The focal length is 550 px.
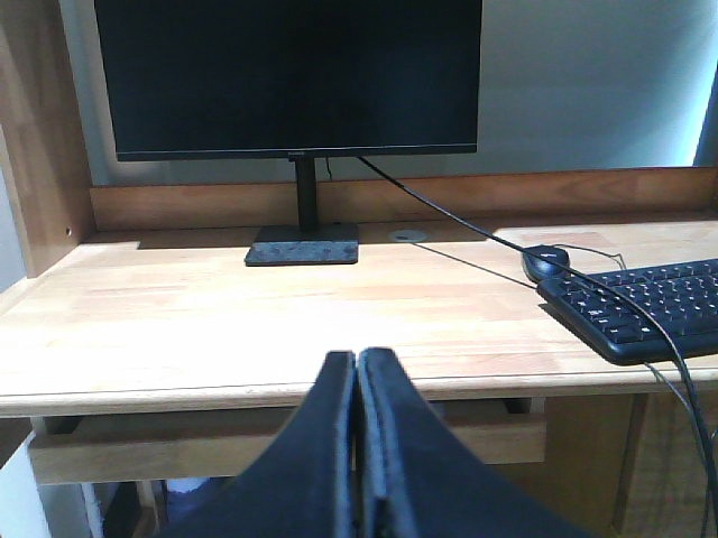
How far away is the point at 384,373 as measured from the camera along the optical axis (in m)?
0.10

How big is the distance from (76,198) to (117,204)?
7.3cm

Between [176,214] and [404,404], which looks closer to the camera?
[404,404]

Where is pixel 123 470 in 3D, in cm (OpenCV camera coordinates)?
(-24.4, 22.4, 57.1)

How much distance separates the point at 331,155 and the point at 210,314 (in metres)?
0.33

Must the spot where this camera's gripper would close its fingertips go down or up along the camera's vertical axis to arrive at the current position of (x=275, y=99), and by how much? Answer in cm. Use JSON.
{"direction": "up", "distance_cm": 26.1}

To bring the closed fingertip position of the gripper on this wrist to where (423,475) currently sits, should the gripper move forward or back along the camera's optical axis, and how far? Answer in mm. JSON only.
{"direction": "back", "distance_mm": 50}

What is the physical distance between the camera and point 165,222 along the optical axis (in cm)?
101.9

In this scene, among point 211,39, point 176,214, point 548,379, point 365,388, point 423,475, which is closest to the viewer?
point 423,475

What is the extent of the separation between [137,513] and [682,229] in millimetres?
1222

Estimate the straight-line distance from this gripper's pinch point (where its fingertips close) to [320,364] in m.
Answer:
0.46

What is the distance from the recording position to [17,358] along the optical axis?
597 mm

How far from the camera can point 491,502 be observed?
0.212 feet

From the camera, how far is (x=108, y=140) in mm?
1003

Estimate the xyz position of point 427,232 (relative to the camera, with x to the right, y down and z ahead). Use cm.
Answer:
(11.4, -3.4, 96.7)

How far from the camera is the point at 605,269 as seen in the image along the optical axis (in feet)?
2.64

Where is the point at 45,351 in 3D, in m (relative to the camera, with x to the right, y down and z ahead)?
(-0.348, 0.109, 0.612)

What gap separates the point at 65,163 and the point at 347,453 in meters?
0.97

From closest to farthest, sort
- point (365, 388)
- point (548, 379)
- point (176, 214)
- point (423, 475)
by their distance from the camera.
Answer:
point (423, 475) → point (365, 388) → point (548, 379) → point (176, 214)

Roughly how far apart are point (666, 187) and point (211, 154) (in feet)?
2.72

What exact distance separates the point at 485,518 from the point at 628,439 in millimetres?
645

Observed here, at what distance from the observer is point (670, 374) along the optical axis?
55.3cm

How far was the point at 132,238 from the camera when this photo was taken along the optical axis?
969 mm

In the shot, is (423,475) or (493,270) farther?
(493,270)

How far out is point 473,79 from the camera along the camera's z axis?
84.0cm

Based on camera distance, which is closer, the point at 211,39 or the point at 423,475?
the point at 423,475

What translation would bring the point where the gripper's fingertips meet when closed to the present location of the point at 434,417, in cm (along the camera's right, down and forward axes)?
(1.1, -0.4, -3.2)
